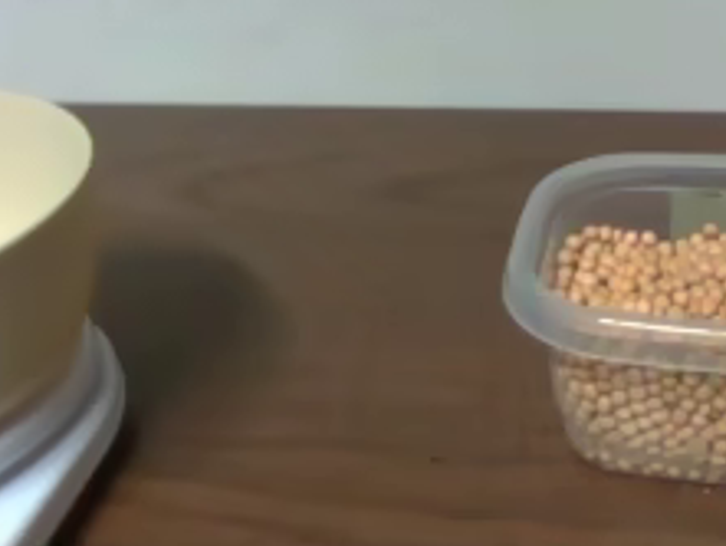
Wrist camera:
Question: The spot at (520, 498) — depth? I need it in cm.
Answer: Somewhere near 34.3 centimetres.

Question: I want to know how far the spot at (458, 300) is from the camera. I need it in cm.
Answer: It's roughly 44.7 centimetres from the lens.

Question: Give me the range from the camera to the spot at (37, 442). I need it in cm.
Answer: Depth: 35.2 centimetres.

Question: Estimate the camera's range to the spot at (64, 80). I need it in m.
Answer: 0.678 metres from the camera.

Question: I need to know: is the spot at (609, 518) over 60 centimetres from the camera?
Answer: no

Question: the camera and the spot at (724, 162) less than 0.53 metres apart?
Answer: yes

